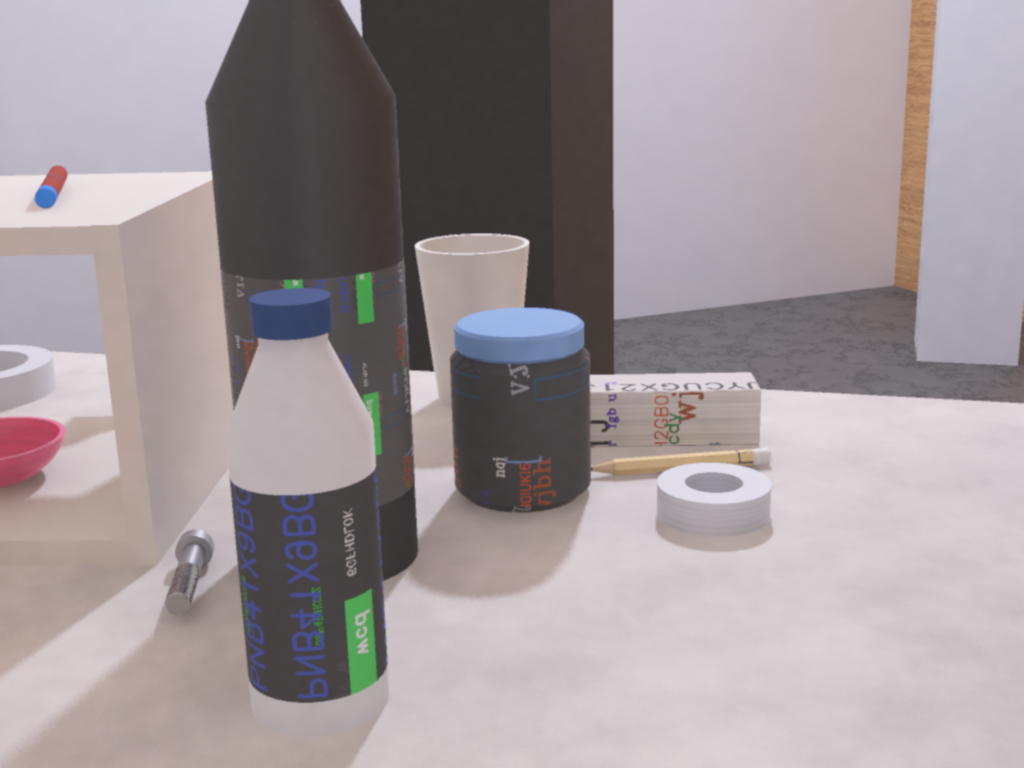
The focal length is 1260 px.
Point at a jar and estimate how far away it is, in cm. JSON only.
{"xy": [521, 409], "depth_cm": 68.2}
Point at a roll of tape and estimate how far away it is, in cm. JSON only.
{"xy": [714, 509], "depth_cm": 66.2}
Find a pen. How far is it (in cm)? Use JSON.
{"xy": [51, 187], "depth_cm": 66.7}
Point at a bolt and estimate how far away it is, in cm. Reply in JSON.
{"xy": [188, 569], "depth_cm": 61.0}
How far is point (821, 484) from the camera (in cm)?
73.6
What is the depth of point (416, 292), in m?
2.271
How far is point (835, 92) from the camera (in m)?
4.265
